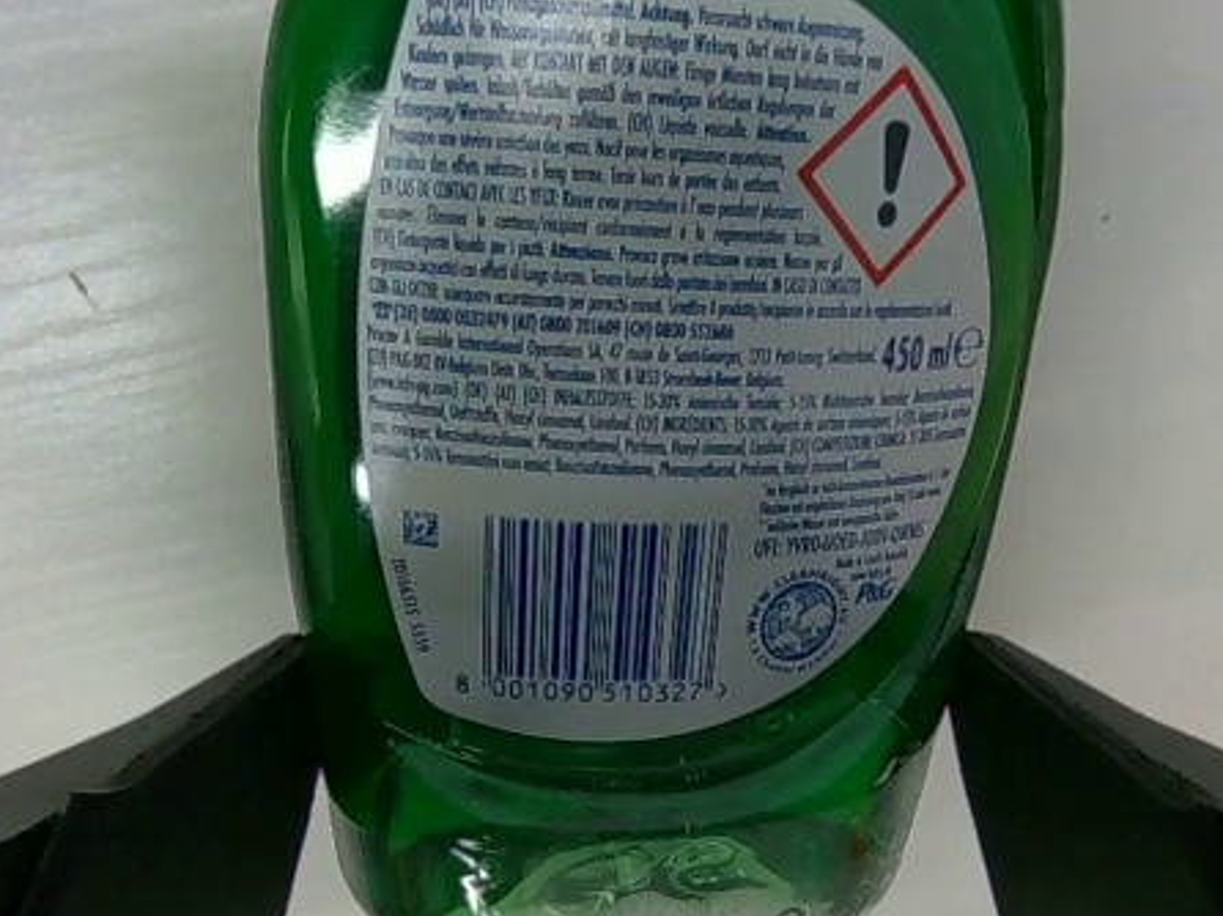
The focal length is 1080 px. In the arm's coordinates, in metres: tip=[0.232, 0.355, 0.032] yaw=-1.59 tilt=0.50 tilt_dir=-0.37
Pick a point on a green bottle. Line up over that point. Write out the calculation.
Green bottle: at (664, 141)
Going straight down, the gripper lands at: (634, 656)
Offset right in the picture ≈ -0.001 m
Offset up in the picture ≈ 0.069 m
Picture right, in the arm's axes = (cos(yaw), sin(yaw)) = (cos(-1.59), sin(-1.59)) = (-0.019, -1.000)
Picture up, in the arm's axes = (-sin(yaw), cos(yaw)) = (1.000, -0.019)
Move = offset right × picture right + offset up × picture up = -0.001 × (-0.019, -1.000) + 0.069 × (1.000, -0.019) = (0.069, 0.000) m
Goal = tip + move = (0.232, 0.355) + (0.069, 0.000) = (0.301, 0.355) m
Distance to move = √(0.069² + 0.000²) = 0.069 m
Lined up already (within 0.02 m)? 0.069 ≥ 0.02, so no
